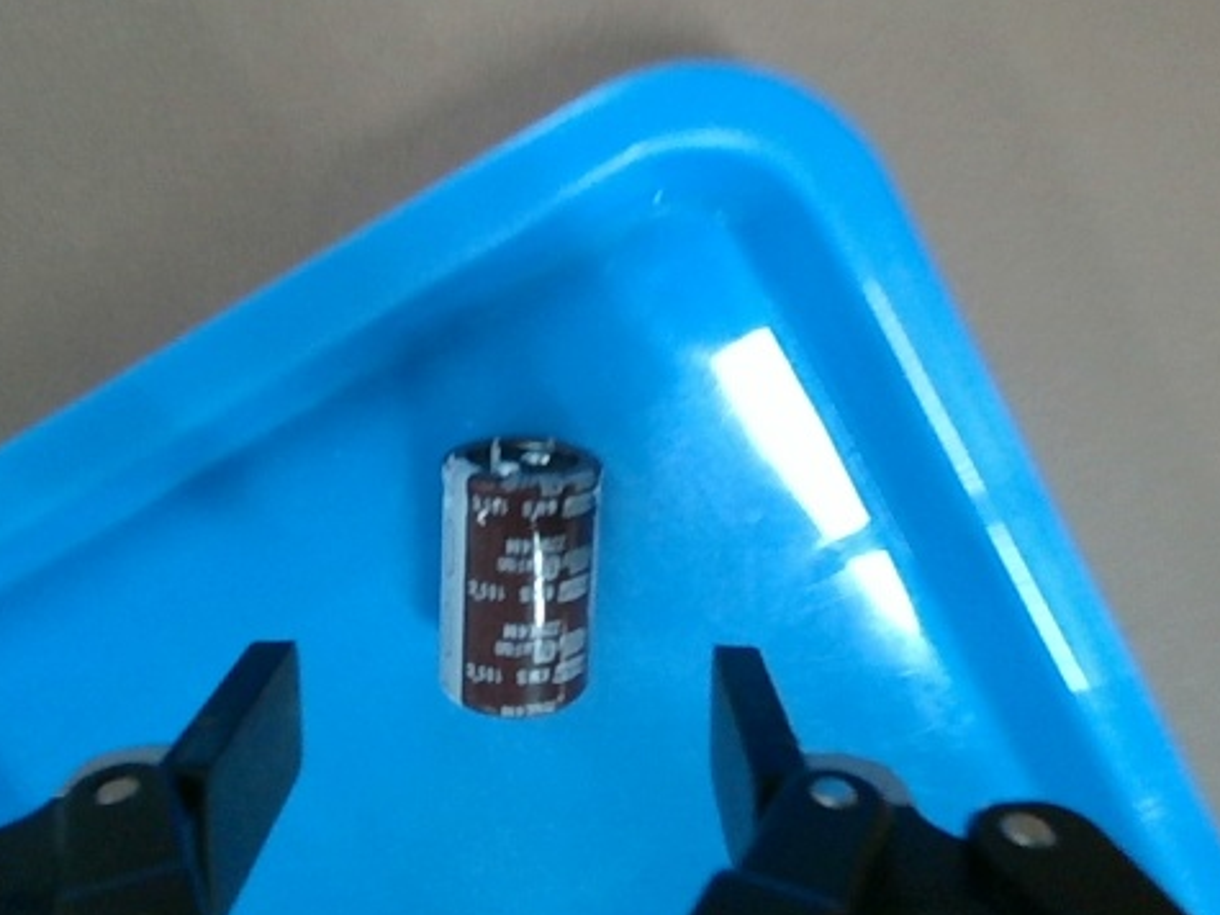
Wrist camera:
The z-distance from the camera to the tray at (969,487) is 17.7 cm.
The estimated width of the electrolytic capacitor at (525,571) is 2.8 cm.
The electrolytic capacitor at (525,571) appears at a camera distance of 18.0 cm.
